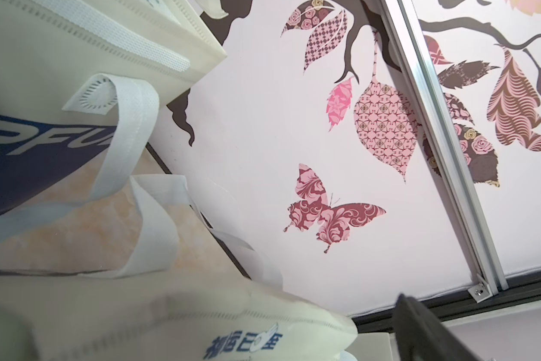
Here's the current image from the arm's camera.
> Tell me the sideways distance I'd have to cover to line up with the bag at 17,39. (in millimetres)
108 to the left
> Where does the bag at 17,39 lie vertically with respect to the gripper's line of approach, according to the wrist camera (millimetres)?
72 up
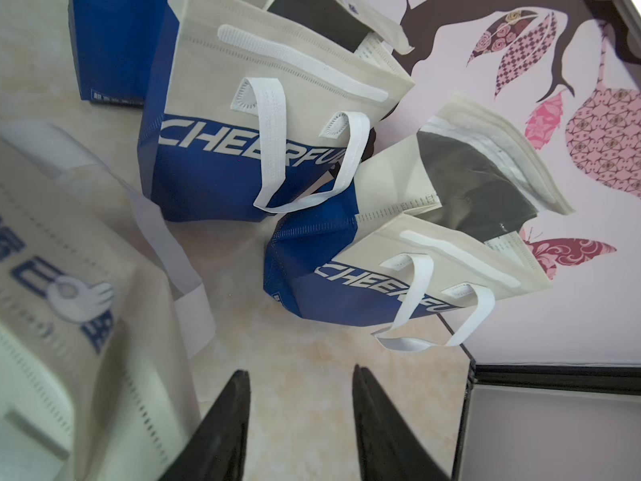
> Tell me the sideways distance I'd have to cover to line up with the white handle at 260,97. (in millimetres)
29 to the left
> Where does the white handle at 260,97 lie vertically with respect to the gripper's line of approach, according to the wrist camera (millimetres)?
82 up
